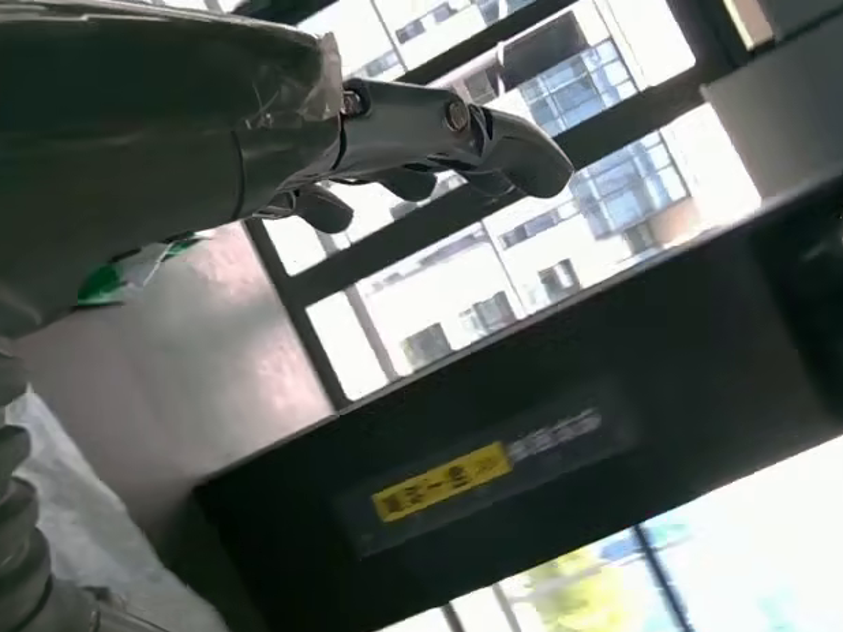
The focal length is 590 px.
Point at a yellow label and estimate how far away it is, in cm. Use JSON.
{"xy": [478, 467], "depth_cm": 33.8}
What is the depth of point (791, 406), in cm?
30.9
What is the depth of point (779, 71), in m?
1.693
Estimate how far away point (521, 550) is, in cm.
33.8
